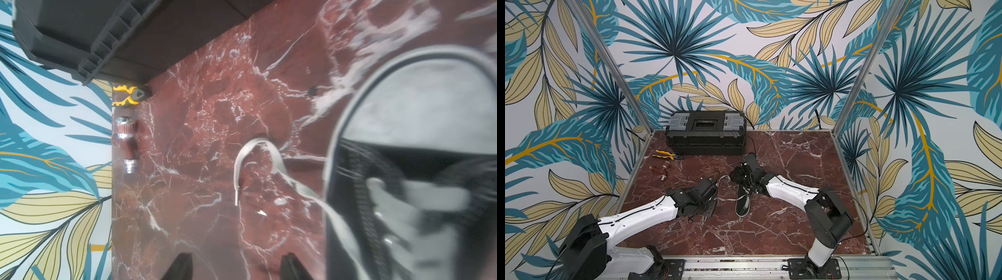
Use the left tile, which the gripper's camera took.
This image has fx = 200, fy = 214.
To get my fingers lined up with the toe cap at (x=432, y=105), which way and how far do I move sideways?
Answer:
About 104 mm right.
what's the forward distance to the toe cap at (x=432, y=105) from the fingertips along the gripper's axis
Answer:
Approximately 41 mm.
